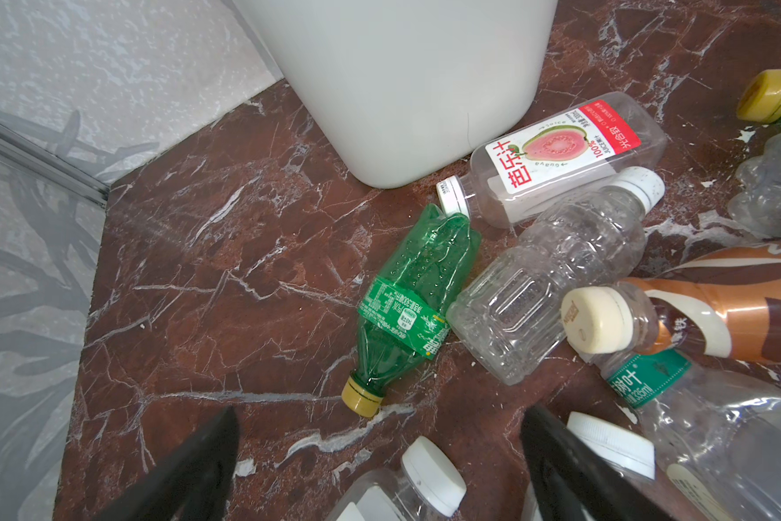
Prompt: Suppose the guava-labelled bottle located at <556, 159> is rotated so it points at the white-capped bottle located at <419, 492>. Does it then point right or left in the camera's view?
Options: left | right
Response: left

Prompt: On a mirror-reversed display of this view, which side of the crushed green bottle located at <419, 283> would the guava-labelled bottle located at <556, 159> show up on, right or left?
Options: left | right
Response: left

Prompt: If a printer prints this photo starting from its top edge, which of the white-capped bottle located at <419, 492> or the crushed green bottle located at <419, 283> gets printed first?
Options: the crushed green bottle | the white-capped bottle
Response: the crushed green bottle

